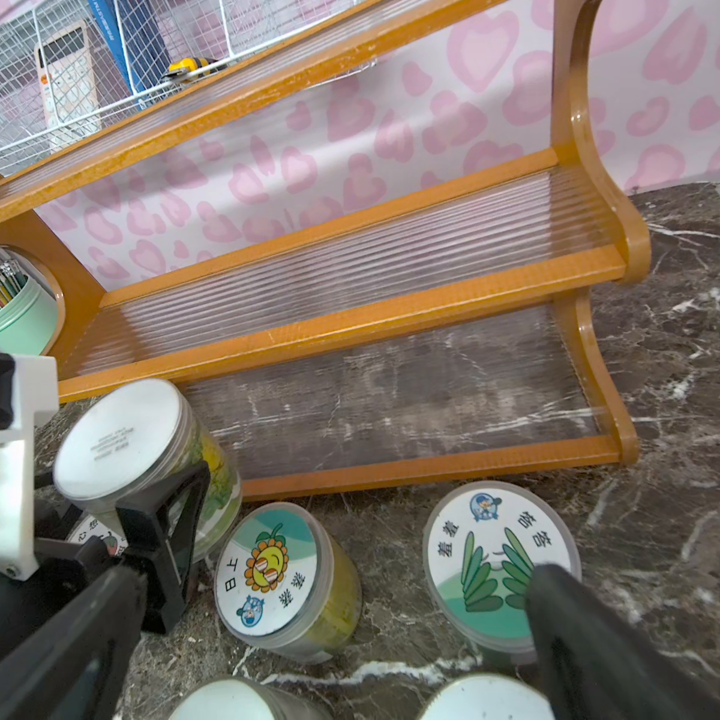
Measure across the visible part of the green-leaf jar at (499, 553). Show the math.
Real size ≈ 8.5 cm
Endpoints: (458, 630), (532, 494)
Size in the image = √((532 - 458)² + (630 - 494)²) = 155 px
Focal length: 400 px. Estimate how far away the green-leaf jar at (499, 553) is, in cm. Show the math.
Distance from the camera = focal length × real size / size in the image = 400 × 8.5 / 155 = 21.9 cm
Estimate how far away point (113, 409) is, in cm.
26.8
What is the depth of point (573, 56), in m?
0.258
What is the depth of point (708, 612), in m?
0.251
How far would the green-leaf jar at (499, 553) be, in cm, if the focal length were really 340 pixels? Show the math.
Distance from the camera = focal length × real size / size in the image = 340 × 8.5 / 155 = 18.6 cm
